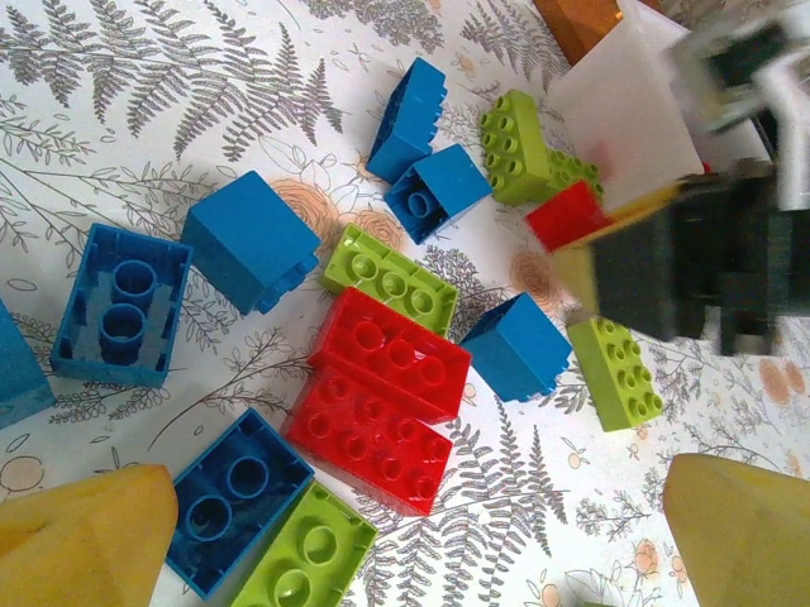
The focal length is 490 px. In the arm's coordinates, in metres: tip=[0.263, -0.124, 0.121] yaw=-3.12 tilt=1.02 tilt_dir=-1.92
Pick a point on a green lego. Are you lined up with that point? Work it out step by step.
Green lego: at (310, 563)
Where the gripper would land if lowered vertically: (284, 513)
Offset right in the image: about 0.014 m
Offset up in the image: about -0.014 m
Image right, in the arm's axes = (cos(yaw), sin(yaw)) = (cos(-3.12), sin(-3.12)) = (-1.000, -0.022)
Image up, in the arm's axes = (-sin(yaw), cos(yaw)) = (0.022, -1.000)
Move = offset right * image right + offset up * image up = 0.014 * (-1.000, -0.022) + (-0.014) * (0.022, -1.000) = (-0.014, 0.014) m
Goal = tip + move = (0.263, -0.124) + (-0.014, 0.014) = (0.249, -0.110) m
Distance to move = sqrt((-0.014)^2 + 0.014^2) = 0.01980 m
Lined up (within 0.02 m)? 0.01980 < 0.02, so yes
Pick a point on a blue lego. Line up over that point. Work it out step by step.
Blue lego: at (122, 312)
Where the gripper would land if lowered vertically: (284, 513)
Offset right in the image: about -0.060 m
Offset up in the image: about 0.058 m
Image right, in the arm's axes = (cos(yaw), sin(yaw)) = (cos(-3.12), sin(-3.12)) = (-1.000, -0.022)
Image up, in the arm's axes = (-sin(yaw), cos(yaw)) = (0.022, -1.000)
Move = offset right * image right + offset up * image up = -0.060 * (-1.000, -0.022) + 0.058 * (0.022, -1.000) = (0.061, -0.057) m
Goal = tip + move = (0.263, -0.124) + (0.061, -0.057) = (0.324, -0.181) m
Distance to move = sqrt(0.061^2 + (-0.057)^2) = 0.083 m
Lined up already (within 0.02 m)? 0.083 >= 0.02, so no
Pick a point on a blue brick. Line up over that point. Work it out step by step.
Blue brick: at (255, 247)
Where the gripper would land if lowered vertically: (284, 513)
Offset right in the image: about -0.024 m
Offset up in the image: about 0.088 m
Image right, in the arm's axes = (cos(yaw), sin(yaw)) = (cos(-3.12), sin(-3.12)) = (-1.000, -0.022)
Image up, in the arm's axes = (-sin(yaw), cos(yaw)) = (0.022, -1.000)
Move = offset right * image right + offset up * image up = -0.024 * (-1.000, -0.022) + 0.088 * (0.022, -1.000) = (0.026, -0.087) m
Goal = tip + move = (0.263, -0.124) + (0.026, -0.087) = (0.289, -0.211) m
Distance to move = sqrt(0.026^2 + (-0.087)^2) = 0.091 m
Lined up already (within 0.02 m)? 0.091 >= 0.02, so no
